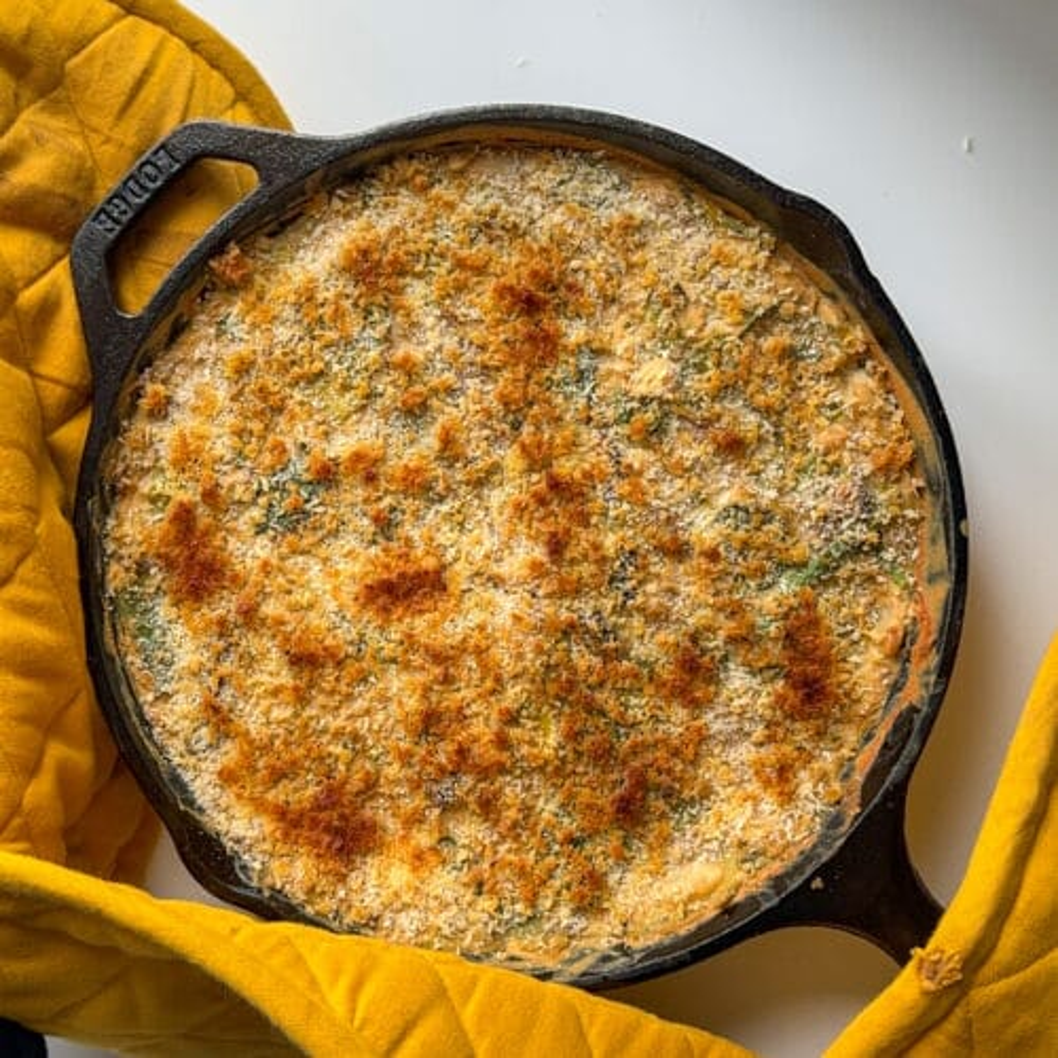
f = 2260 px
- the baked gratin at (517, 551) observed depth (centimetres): 80.2
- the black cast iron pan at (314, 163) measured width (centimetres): 30.8
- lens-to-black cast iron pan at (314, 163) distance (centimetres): 77.7
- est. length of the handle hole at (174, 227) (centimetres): 6.5
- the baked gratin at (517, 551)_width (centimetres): 28.6
